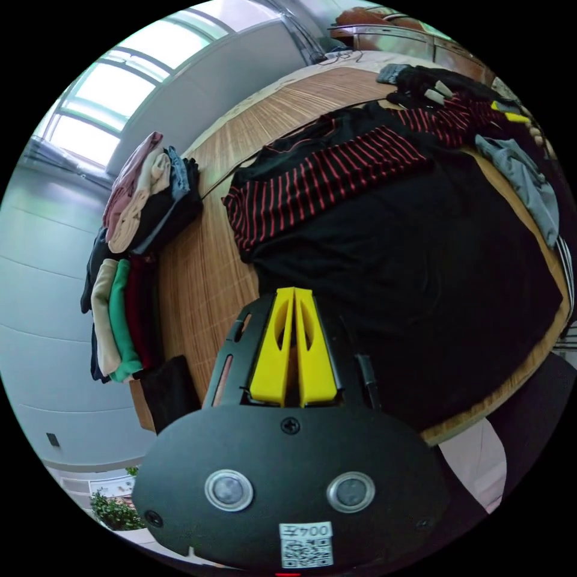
Prompt: In three-dimensional space, how far apart are the point at (331, 205) and the point at (385, 389)? Give it in mm. No need to be exact.
Response: Estimated: 297 millimeters.

Prompt: From where the camera sits, does the point at (398, 383) lie nearer than the point at (303, 161)? Answer yes or no.
Response: Yes

Prompt: Tell me how far into the scene the point at (374, 318) sits, measured from the camera. Give it in mm. No need to be exact.
Response: It's about 210 millimeters away.

Prompt: Check which of the point at (385, 389) and the point at (331, 205) is farther from the camera.
Response: The point at (331, 205) is the farther one.

